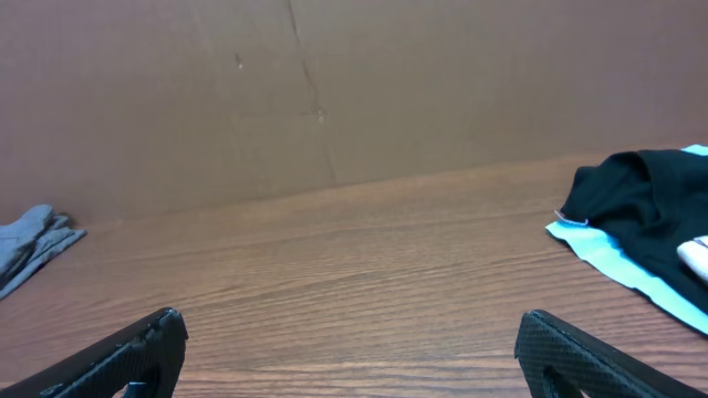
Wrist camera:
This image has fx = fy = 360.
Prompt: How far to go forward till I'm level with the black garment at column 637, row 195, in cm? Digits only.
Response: 25.4

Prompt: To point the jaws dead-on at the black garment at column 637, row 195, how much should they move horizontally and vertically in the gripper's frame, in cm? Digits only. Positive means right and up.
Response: (+28.5, -7.4)

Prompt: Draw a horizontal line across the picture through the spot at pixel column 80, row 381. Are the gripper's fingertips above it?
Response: yes

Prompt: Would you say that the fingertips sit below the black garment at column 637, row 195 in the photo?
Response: yes

